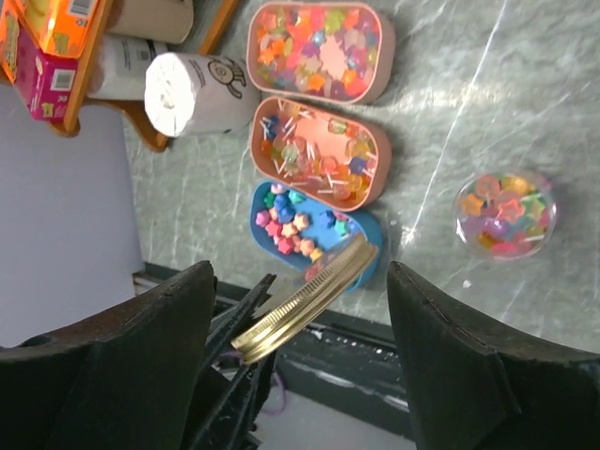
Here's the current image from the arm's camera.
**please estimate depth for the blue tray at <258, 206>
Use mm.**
559 millimetres.

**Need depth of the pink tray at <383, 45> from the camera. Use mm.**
395 millimetres.

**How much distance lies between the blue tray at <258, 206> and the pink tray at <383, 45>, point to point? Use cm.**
26.7 centimetres.

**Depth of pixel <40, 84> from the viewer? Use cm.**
54.2 centimetres.

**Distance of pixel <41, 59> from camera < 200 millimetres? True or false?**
False.

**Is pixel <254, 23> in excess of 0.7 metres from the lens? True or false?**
False.

